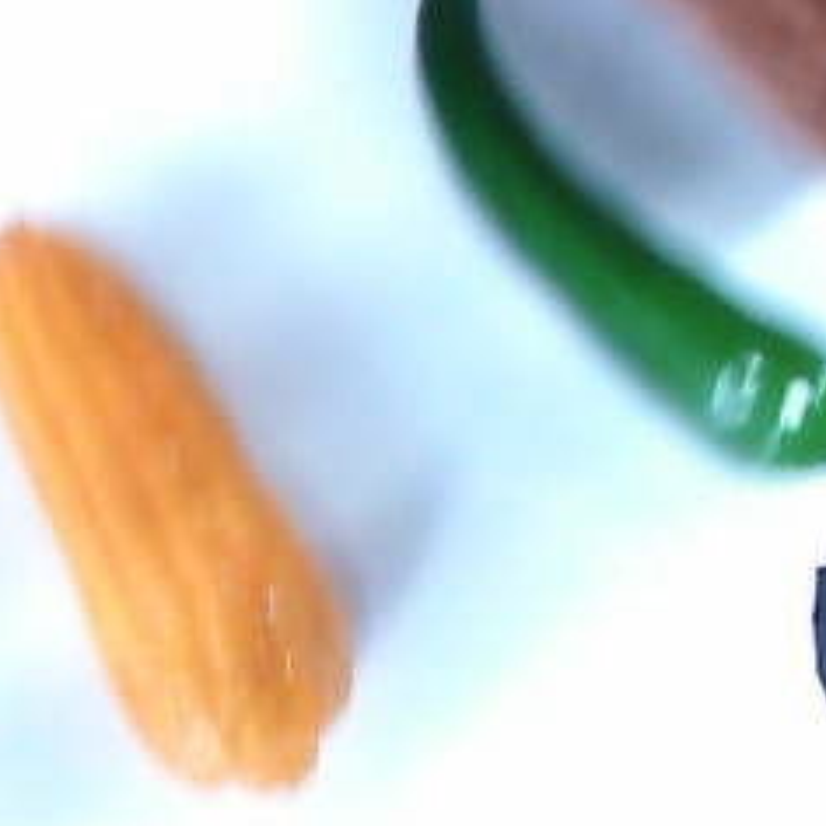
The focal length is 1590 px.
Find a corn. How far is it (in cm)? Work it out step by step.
Position in the image: (218, 624)
Edges: (68, 556), (242, 451)
Apparent span = sqrt((242 - 68)**2 + (556 - 451)**2) = 203 px
Real span ~ 4.0 cm
Depth = focal length * real span / apparent span = 1590 * 4.0 / 203 = 31.3 cm
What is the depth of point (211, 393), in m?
0.34
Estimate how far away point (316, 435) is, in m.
0.37
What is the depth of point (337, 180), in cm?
38.0
